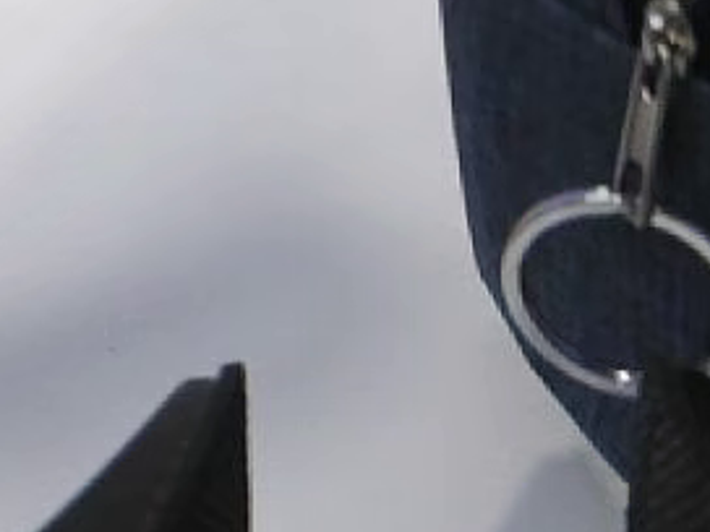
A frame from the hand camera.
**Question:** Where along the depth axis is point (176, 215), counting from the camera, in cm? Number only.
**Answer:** 27.2

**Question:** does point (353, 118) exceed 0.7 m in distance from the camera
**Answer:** Nope.

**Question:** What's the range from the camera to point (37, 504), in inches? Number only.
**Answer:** 8.7

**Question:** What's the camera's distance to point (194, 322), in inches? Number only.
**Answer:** 9.7

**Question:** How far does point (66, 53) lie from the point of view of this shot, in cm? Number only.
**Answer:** 32.8

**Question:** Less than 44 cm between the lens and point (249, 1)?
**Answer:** Yep.

